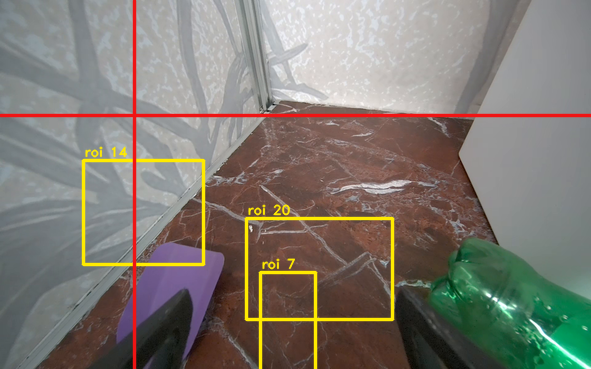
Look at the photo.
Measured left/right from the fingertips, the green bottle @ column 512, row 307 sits 12.0 centimeters right.
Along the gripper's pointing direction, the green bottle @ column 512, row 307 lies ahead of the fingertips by 1.0 centimeters.
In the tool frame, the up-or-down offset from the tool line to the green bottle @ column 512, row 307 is 1.9 centimeters down.
